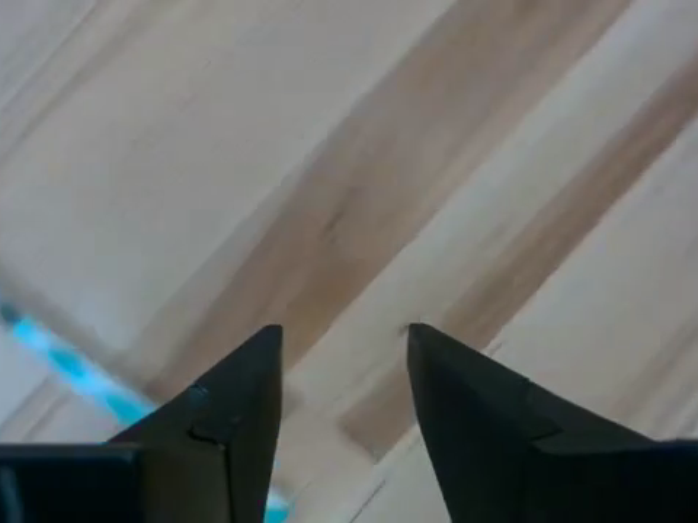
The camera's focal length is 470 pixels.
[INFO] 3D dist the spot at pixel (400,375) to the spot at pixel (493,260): 5.0 cm
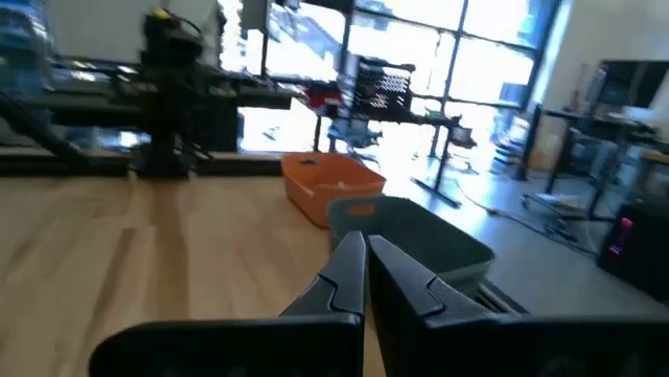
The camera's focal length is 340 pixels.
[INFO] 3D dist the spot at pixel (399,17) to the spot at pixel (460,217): 231.1 cm
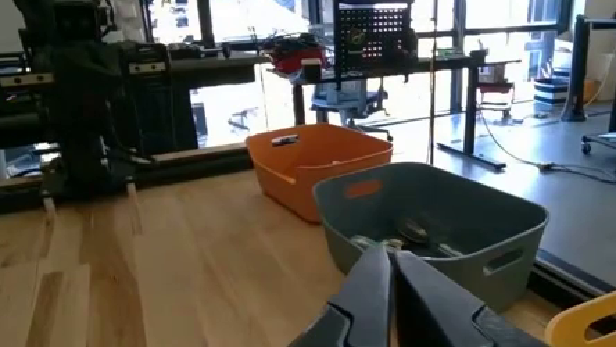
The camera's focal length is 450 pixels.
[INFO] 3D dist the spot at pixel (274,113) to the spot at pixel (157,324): 311.2 cm
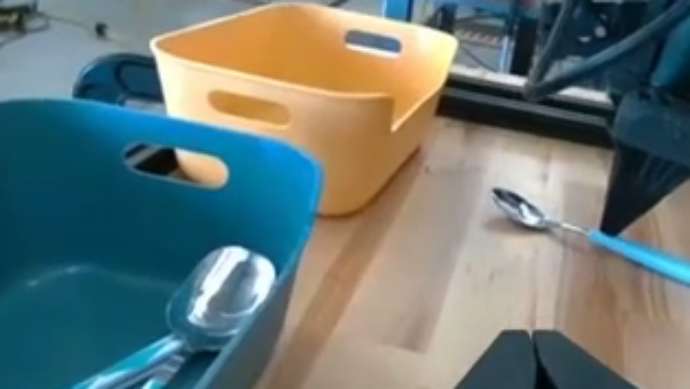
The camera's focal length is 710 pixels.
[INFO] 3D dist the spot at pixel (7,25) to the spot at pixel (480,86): 356.9 cm
